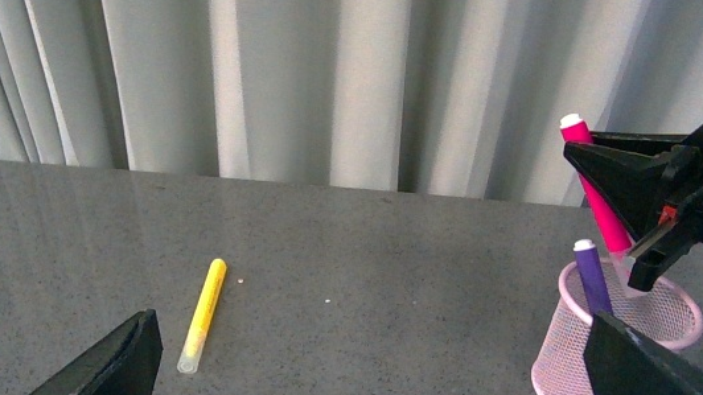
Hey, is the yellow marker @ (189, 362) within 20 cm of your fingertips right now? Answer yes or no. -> no
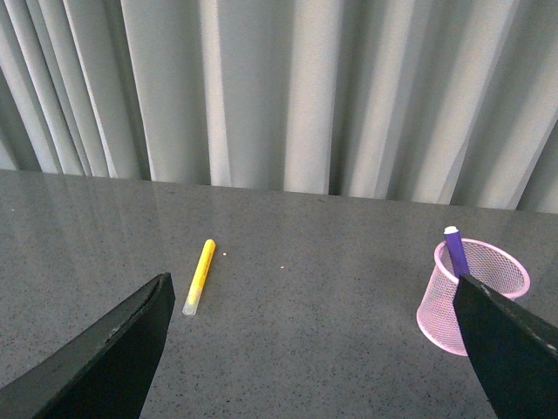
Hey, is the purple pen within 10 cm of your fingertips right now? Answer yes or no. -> no
